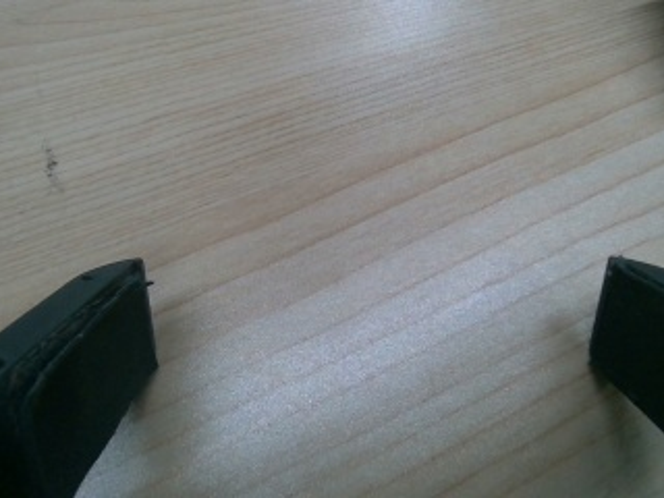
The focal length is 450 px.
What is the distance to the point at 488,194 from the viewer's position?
0.372 ft

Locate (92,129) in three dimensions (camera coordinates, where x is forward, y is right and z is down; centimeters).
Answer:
(12.4, -6.7, -3.3)

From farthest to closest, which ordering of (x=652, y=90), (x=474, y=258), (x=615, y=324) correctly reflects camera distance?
(x=652, y=90), (x=474, y=258), (x=615, y=324)

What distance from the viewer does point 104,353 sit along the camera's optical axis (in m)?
0.069

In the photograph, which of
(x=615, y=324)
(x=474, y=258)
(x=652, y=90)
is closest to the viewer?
(x=615, y=324)

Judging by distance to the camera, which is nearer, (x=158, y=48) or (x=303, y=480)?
(x=303, y=480)

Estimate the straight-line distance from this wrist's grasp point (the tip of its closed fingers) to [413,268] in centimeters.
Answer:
1.5

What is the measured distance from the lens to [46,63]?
0.135 meters

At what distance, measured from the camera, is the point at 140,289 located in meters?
0.079

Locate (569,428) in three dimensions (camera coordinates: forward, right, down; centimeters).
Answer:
(8.9, 4.7, 3.5)

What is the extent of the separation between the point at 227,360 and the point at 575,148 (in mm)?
103

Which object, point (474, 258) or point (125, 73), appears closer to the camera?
point (474, 258)

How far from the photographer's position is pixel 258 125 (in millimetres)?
124

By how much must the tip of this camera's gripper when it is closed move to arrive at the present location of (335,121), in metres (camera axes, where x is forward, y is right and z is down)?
(0.010, -0.007, -0.043)

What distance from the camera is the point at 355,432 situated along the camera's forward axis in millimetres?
89

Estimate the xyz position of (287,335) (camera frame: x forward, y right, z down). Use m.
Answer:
(0.098, -0.010, 0.019)

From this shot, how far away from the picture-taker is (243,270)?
0.104 meters

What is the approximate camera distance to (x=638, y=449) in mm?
87

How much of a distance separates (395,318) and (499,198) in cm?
4.2

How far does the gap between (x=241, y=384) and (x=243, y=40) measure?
0.340ft

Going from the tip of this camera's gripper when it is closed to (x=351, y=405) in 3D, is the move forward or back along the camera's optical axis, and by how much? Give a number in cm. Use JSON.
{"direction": "back", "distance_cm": 2.3}

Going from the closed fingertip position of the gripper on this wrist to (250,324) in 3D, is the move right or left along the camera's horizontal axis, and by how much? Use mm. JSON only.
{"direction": "left", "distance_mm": 26}

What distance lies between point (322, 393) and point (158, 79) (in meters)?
0.101

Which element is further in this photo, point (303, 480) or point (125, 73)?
point (125, 73)

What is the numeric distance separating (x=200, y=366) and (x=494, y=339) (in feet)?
0.207

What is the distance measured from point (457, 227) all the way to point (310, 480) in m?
0.065

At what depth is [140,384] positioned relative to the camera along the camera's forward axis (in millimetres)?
79
